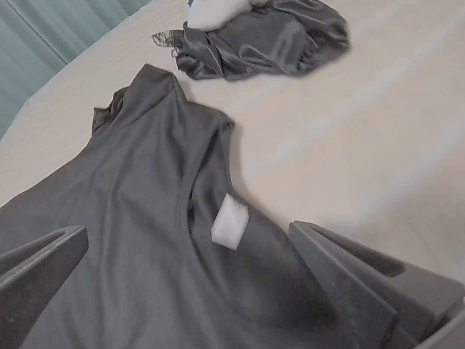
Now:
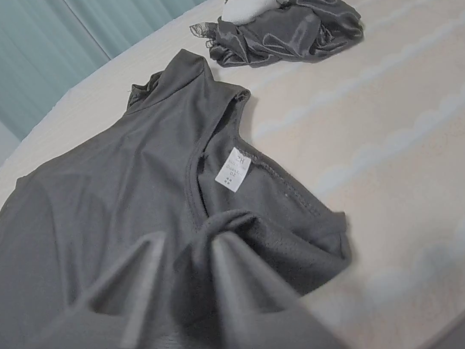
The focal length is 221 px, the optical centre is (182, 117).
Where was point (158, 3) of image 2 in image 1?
[113, 0]
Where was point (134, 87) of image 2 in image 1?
[96, 110]
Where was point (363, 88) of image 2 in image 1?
[360, 113]
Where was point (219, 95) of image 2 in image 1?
[196, 122]
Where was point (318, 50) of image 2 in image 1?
[303, 64]
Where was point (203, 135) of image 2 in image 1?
[187, 175]
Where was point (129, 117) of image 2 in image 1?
[96, 144]
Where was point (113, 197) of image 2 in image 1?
[97, 251]
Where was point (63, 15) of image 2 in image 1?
[13, 20]
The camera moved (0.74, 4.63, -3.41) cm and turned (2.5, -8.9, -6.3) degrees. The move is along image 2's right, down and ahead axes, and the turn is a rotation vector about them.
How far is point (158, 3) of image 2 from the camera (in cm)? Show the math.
In image 1: (113, 0)
Lens distortion: too large to triangulate
Depth ~ 147.4 cm
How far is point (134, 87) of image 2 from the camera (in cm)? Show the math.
In image 1: (96, 110)
Lens distortion: small
Without the rotation = (96, 110) rotated by (-2.5, 8.9, 6.3) degrees = (134, 113)
Disparity in y = 113 - 87 = 26 px
Pixels from centre = 113 - 117 = -4 px
Depth = (focal length * move down - pixels from centre * move ahead) / disparity = (221 * 4.63 - (-4) * (-3.41)) / 26 = (1023.23 - 13.64) / 26 = 1009.59 / 26 = 38.8 cm
